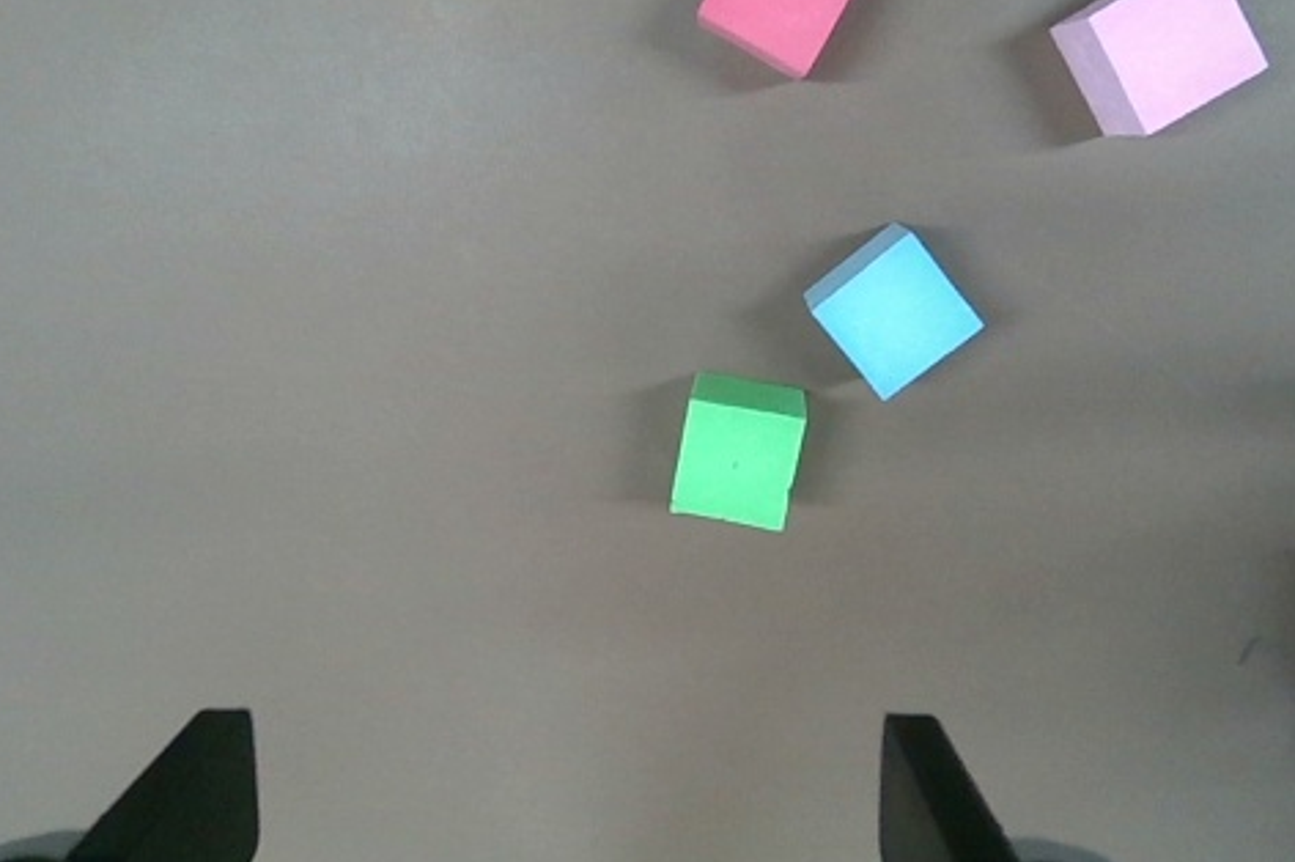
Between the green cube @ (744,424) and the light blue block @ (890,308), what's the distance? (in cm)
9.1 cm
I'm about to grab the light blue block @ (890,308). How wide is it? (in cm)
6.0 cm
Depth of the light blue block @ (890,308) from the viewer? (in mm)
518 mm
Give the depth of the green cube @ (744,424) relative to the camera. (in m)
0.537 m
